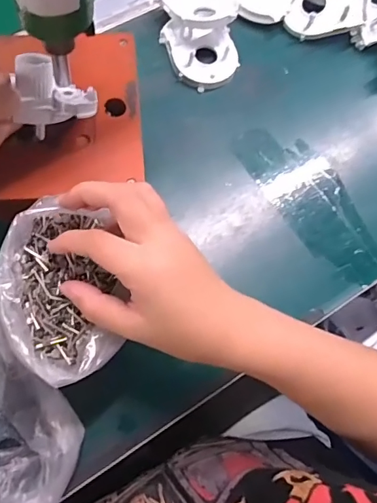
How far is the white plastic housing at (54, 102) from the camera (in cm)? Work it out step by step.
Endpoints: (41, 54), (41, 140)
True size ~ 6.4 cm
Size in pixels = 140 - 54 = 86 px
Focal length ~ 470 px
Distance = focal length * true size / size in pixels = 470 * 6.4 / 86 = 35.0 cm
